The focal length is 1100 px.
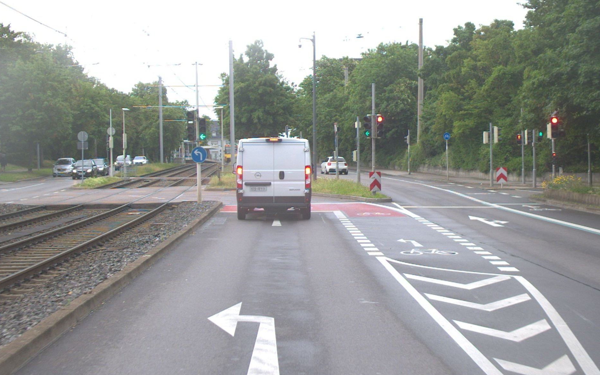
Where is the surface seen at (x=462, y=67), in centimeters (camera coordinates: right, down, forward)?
(1132, -835, 7654)

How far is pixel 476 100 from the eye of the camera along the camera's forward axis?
70648 mm

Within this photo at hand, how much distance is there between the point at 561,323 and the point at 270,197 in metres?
18.8

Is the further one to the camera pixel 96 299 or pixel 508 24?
pixel 508 24

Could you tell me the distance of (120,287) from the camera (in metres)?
12.8

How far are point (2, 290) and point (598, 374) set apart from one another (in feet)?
29.2

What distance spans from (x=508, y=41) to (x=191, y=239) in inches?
1864

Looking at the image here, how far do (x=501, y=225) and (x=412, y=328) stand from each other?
17184 millimetres

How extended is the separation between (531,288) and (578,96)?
2556cm

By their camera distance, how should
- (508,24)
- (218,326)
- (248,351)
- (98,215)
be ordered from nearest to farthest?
1. (248,351)
2. (218,326)
3. (98,215)
4. (508,24)

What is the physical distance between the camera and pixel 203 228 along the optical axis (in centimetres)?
2511

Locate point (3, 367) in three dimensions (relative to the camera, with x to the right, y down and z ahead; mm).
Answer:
(-2083, 1253, 7701)

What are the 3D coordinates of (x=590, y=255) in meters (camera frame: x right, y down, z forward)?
(4.95, 1.15, 18.69)

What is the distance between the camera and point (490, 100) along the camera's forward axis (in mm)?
70407

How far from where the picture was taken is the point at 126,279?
44.4 feet

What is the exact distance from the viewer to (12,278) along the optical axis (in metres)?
16.9

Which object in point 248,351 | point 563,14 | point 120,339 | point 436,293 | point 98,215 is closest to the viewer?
point 248,351

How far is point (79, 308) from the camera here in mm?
10624

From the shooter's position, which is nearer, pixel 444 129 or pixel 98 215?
pixel 98 215

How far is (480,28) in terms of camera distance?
7487 cm

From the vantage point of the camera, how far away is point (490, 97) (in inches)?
2773

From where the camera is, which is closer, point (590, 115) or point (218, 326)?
point (218, 326)

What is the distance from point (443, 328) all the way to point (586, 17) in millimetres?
31857
